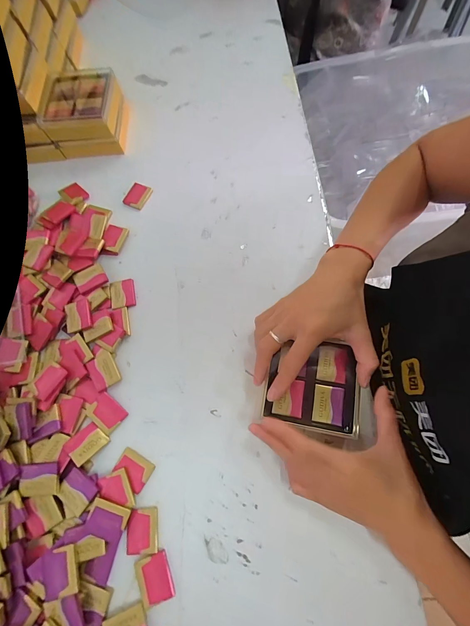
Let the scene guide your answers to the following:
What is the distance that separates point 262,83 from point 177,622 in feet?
2.436

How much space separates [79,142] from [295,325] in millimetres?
447

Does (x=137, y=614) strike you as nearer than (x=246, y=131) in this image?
Yes

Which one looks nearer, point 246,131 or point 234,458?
point 234,458

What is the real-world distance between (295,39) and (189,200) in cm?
74.4

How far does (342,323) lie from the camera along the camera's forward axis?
10.96 inches

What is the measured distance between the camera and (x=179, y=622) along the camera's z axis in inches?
10.59

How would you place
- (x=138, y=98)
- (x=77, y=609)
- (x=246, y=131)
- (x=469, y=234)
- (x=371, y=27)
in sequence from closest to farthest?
(x=469, y=234) < (x=77, y=609) < (x=246, y=131) < (x=138, y=98) < (x=371, y=27)

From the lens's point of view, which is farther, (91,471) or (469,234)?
(91,471)

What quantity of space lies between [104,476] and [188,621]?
0.158 metres

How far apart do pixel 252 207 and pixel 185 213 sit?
10.2 cm

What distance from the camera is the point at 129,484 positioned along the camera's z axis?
30.2 centimetres

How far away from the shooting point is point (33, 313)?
360 millimetres

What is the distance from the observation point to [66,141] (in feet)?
1.439

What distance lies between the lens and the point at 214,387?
0.334 metres

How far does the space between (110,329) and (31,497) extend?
0.632ft

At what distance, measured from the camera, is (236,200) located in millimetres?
409

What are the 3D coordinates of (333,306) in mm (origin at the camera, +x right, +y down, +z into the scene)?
(99, -6, 280)

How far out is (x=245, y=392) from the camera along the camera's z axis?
330 millimetres

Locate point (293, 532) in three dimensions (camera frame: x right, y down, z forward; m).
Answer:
(0.060, 0.226, 0.288)

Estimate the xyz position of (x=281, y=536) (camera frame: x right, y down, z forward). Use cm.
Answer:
(4.8, 23.0, 28.7)

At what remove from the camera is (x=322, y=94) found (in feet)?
2.027

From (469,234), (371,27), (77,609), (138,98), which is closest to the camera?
(469,234)
